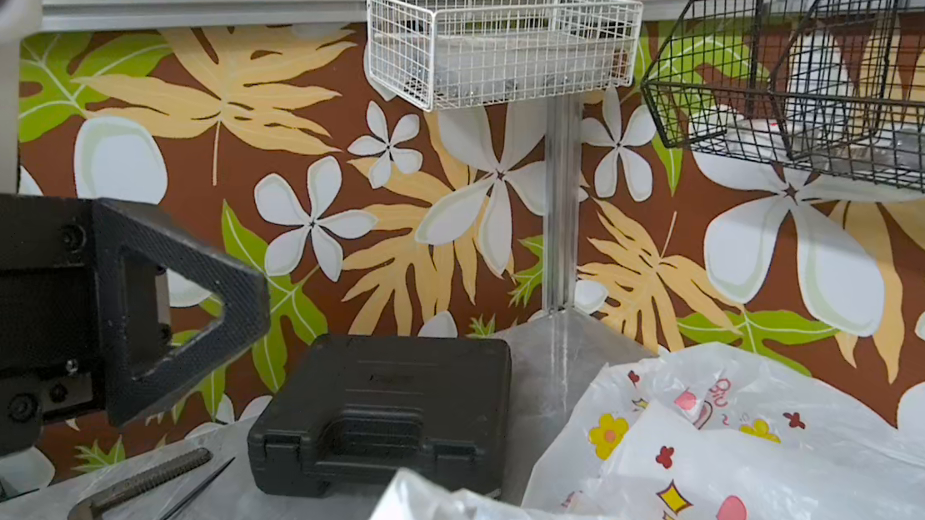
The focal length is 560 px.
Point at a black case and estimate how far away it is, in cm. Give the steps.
Location: (387, 402)
Edge pixels: (260, 414), (506, 419)
Span in the image = √((506 − 260)² + (419 − 414)²) = 246 px
Physical span ≈ 22.8 cm
Depth = focal length × physical span ÷ span in the image = 560 × 22.8 ÷ 246 = 51.9 cm
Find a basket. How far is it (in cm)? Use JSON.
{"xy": [459, 45], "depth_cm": 52.1}
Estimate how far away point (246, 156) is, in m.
0.609
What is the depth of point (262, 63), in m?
0.590
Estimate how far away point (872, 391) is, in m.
0.521
